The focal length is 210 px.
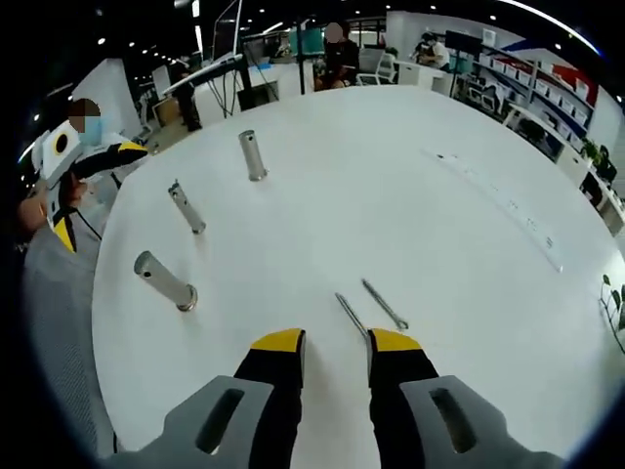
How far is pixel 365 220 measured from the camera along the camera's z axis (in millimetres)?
199

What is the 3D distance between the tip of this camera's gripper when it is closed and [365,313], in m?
0.03

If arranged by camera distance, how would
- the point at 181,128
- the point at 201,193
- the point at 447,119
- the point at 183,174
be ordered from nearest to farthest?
the point at 201,193 < the point at 183,174 < the point at 447,119 < the point at 181,128

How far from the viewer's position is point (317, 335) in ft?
0.44

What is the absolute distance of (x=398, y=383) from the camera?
2.22 inches

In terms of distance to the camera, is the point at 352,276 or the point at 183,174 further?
the point at 183,174

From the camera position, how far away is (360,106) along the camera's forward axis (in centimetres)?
43.2

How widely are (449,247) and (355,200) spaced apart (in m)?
0.11

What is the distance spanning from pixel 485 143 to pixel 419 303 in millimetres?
447

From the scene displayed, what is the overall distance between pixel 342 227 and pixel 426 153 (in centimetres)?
20.6

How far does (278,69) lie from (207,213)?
197.2 cm

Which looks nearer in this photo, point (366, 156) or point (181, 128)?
point (366, 156)

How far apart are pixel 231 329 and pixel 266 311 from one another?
3.3cm

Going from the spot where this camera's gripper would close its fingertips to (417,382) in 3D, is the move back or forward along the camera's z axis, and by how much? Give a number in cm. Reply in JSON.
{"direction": "back", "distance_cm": 7.2}

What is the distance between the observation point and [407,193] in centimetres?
22.1

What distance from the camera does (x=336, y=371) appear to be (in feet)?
0.39

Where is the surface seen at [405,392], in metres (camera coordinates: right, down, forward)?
(0.026, 0.050, 0.049)

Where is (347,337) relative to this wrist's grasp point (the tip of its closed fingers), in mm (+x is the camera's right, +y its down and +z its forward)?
(11, 8, 8)

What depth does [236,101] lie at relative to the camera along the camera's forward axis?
1497 millimetres

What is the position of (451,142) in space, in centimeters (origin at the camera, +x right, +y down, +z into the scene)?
(24.4, -18.6, 31.5)

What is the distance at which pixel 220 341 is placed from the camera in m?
0.13

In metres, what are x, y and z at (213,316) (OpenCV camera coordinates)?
(-0.093, 0.064, 0.144)

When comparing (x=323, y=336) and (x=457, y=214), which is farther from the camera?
(x=457, y=214)

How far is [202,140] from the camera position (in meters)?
0.37

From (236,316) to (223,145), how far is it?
0.34 meters

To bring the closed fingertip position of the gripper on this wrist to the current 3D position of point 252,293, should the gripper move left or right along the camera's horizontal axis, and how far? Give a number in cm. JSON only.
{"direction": "left", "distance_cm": 6.4}

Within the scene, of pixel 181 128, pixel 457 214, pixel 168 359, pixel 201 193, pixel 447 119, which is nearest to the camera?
pixel 168 359
